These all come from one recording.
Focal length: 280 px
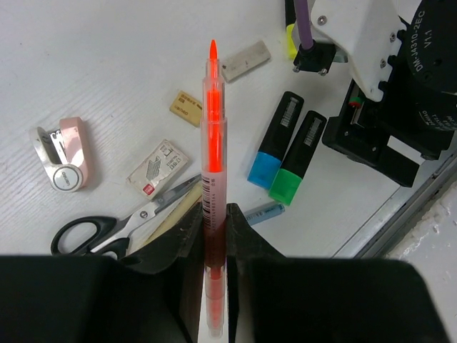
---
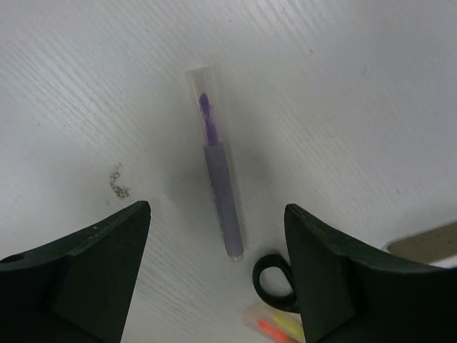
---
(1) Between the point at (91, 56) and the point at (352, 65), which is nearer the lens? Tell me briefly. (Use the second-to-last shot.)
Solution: Looks like the point at (352, 65).
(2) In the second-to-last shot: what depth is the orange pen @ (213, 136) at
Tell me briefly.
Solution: Close to 0.097 m.
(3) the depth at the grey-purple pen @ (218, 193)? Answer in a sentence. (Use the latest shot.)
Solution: The depth is 0.163 m.
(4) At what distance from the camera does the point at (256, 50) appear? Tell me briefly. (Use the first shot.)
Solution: Maybe 0.287 m.
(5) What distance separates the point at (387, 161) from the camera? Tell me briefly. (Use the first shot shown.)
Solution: Roughly 0.226 m.
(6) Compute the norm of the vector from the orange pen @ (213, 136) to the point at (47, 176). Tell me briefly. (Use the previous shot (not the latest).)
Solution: Approximately 0.230 m.
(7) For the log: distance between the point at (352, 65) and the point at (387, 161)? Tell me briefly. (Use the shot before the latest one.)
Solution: Just about 0.095 m.
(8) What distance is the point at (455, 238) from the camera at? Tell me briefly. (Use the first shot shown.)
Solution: Estimated at 0.344 m.
